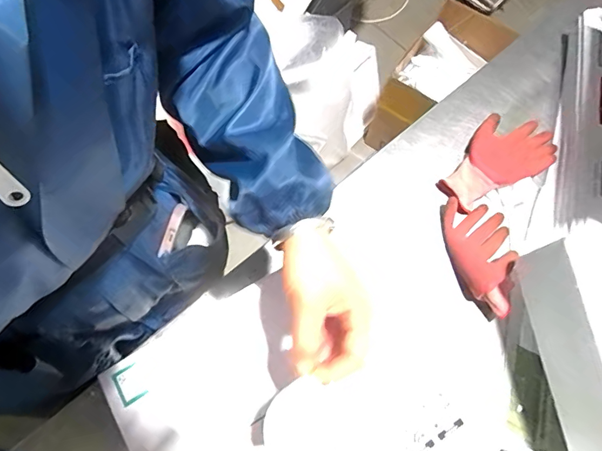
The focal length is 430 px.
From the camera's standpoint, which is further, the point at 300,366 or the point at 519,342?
the point at 519,342

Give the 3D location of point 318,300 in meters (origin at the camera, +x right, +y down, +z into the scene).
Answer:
(0.013, 0.056, 0.324)

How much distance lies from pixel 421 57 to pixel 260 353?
1107 millimetres

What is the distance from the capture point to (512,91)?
73.9cm

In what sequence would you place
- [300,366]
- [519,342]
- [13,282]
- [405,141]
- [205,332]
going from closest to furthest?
[13,282], [300,366], [205,332], [519,342], [405,141]

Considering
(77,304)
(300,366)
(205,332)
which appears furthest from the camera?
(205,332)

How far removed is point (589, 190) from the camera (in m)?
0.629

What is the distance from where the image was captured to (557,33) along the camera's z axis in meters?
0.762

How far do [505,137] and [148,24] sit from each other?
594mm

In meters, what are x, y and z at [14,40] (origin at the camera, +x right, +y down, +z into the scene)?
(-0.104, -0.067, 0.154)

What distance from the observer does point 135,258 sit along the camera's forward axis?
1.398 feet

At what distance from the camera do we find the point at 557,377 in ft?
1.640

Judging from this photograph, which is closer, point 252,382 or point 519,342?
point 252,382

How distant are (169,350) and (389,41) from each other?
5.020 feet

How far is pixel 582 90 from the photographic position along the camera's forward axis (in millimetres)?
693

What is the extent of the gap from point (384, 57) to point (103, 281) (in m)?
1.480

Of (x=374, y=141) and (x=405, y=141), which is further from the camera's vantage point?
(x=374, y=141)

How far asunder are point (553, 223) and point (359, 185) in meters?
0.292

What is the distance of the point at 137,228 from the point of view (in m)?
0.409

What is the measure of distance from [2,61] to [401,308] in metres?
0.601

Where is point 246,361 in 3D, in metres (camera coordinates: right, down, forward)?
(-0.056, 0.138, 0.438)

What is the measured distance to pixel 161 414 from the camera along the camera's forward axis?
422 mm

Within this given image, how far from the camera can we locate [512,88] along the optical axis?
0.740m
